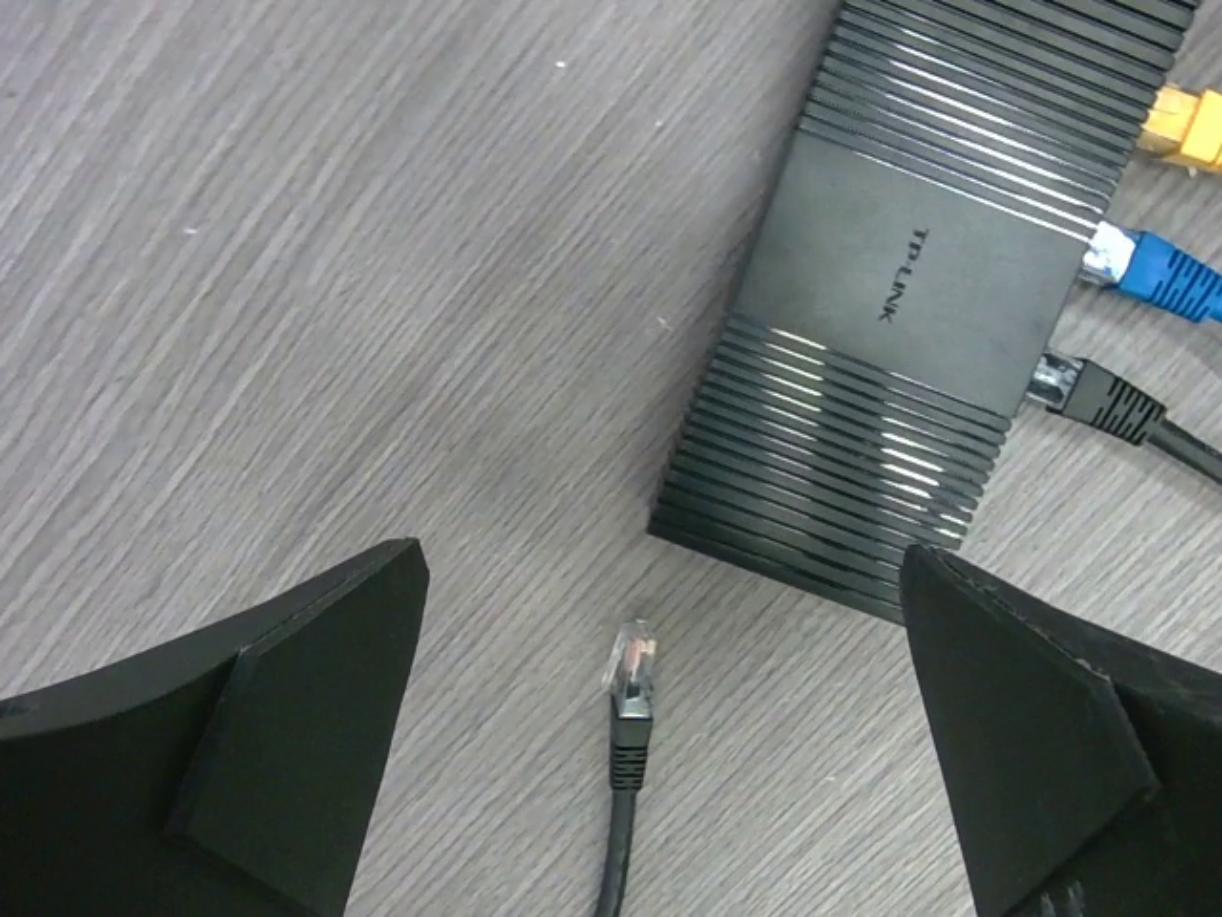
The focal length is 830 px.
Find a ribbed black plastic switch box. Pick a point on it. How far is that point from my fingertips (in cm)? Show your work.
Where the fingertips would meet: pixel (657, 562), depth ≈ 14.9 cm
Ribbed black plastic switch box: pixel (982, 96), depth ≈ 16.2 cm
Ahead = object depth - fingertip depth = 16.2 - 14.9 = 1.3 cm
Right of the fingertips ≈ 6.4 cm
Down from the fingertips ≈ -9.0 cm
Distance = sqrt(ahead^2 + right^2 + down^2) = sqrt(1.3^2 + 6.4^2 + (-9.0)^2) = 11.1 cm
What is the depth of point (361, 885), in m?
0.224
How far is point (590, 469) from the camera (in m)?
0.203
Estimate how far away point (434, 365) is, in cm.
20.0
